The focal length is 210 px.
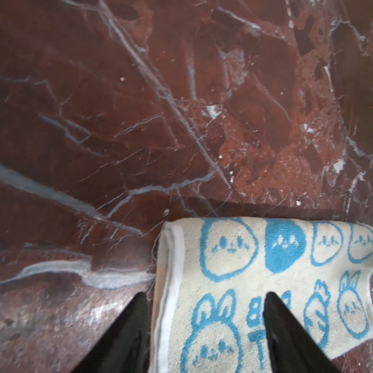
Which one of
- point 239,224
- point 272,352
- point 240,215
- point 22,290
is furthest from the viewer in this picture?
point 240,215

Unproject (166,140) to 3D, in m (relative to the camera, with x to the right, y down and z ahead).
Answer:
(-0.013, -0.030, 0.146)

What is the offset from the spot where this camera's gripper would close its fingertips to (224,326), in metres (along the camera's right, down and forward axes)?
(0.021, 0.047, 0.061)

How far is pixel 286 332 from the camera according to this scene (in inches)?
2.60

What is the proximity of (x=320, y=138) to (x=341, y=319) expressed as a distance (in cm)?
18.0

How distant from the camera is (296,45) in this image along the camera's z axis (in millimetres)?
192

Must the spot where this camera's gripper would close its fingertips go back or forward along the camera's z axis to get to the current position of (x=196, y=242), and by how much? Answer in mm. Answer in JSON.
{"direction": "forward", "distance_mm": 40}

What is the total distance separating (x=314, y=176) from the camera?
21.1cm

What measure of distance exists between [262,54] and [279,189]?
0.372 ft

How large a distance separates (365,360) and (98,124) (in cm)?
42.7

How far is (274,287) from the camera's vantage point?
173 millimetres

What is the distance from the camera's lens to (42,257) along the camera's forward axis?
0.402 feet

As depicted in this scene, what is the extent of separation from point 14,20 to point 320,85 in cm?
24.9

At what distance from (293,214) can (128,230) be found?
0.516 feet

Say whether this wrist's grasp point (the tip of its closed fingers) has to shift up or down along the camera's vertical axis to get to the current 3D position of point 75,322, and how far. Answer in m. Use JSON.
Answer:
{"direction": "down", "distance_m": 0.024}

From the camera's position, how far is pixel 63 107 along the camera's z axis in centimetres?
12.3

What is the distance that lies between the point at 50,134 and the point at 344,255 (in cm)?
26.7

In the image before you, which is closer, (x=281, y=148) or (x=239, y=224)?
(x=239, y=224)

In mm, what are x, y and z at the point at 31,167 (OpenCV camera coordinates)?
(-81, -9, 119)

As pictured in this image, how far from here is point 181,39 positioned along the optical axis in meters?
0.147

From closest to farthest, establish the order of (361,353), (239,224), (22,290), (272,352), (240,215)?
(272,352), (22,290), (239,224), (240,215), (361,353)

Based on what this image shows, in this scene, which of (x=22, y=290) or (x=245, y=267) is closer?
(x=22, y=290)

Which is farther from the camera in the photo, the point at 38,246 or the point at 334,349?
the point at 334,349

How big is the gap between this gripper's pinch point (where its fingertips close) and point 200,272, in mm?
45

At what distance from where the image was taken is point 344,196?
234 mm

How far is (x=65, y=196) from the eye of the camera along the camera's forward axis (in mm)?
126

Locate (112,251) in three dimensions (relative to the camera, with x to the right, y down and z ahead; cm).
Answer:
(-4.6, 3.8, 13.6)
